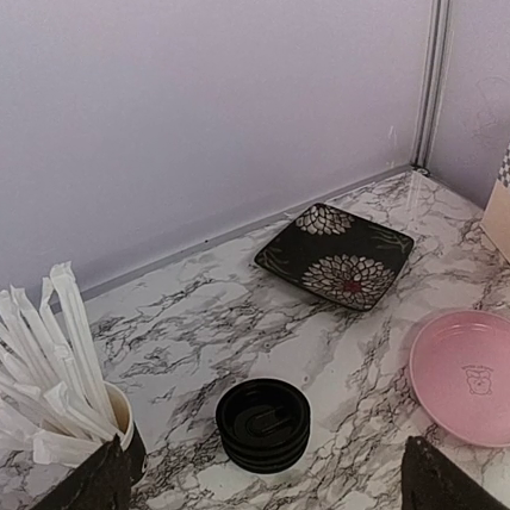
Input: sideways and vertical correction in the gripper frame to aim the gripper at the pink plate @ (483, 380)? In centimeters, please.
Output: Move the gripper 27.3 centimeters to the right and 23.3 centimeters down.
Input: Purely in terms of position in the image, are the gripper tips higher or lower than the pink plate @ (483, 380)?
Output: The gripper tips are lower in the image.
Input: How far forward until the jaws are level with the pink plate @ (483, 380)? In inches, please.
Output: Looks like 10.4 inches.
